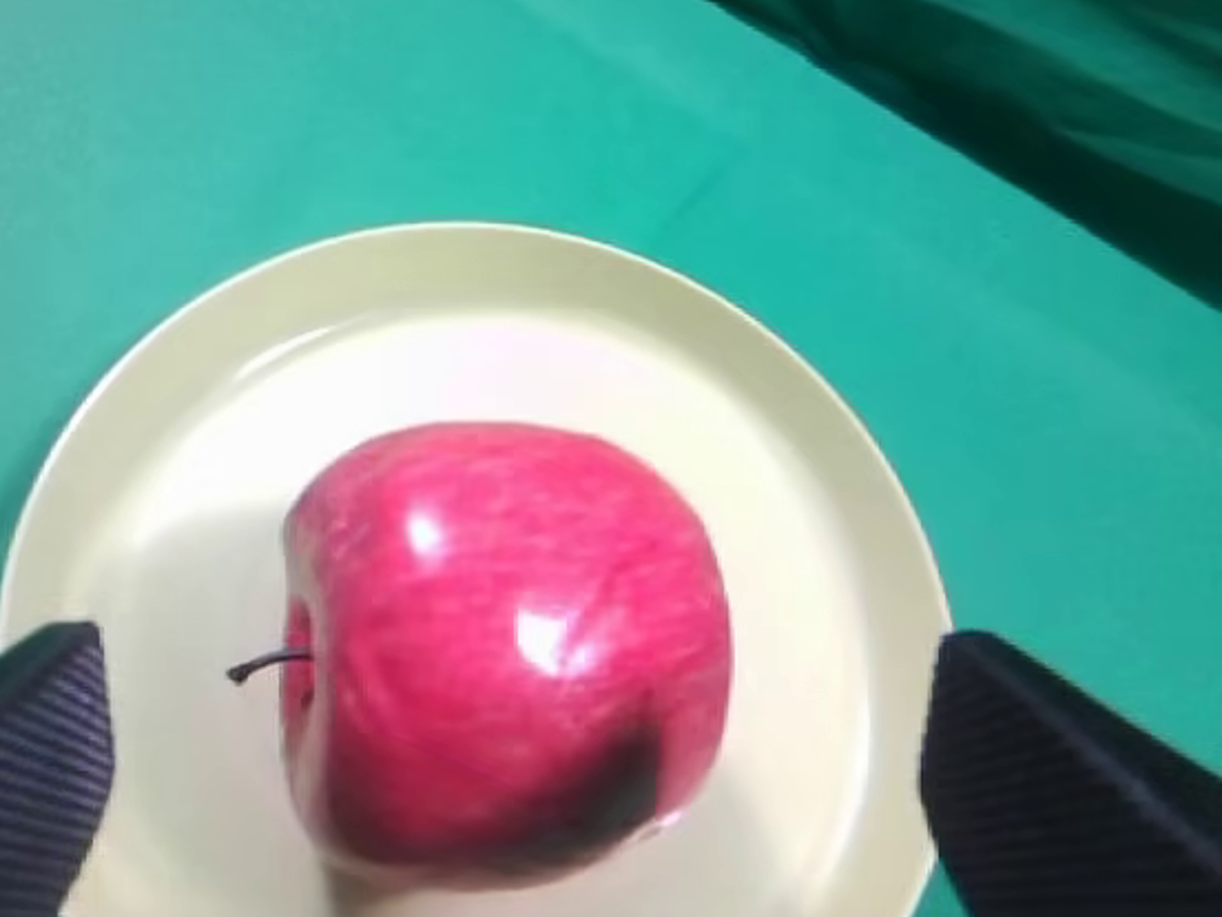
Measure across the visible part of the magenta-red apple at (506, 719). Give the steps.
True span ≈ 6.0 cm
Edge pixels: (506, 424), (506, 884)
Span in pixels = 884 - 424 = 460 px
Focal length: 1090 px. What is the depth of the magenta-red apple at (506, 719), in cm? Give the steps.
Distance = focal length × true span / span in pixels = 1090 × 6.0 / 460 = 14.2 cm
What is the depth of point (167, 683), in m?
0.210
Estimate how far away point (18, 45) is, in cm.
30.3
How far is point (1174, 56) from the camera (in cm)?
31.6
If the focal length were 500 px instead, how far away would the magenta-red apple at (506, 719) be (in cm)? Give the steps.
Distance = focal length × true span / span in pixels = 500 × 6.0 / 460 = 6.5 cm
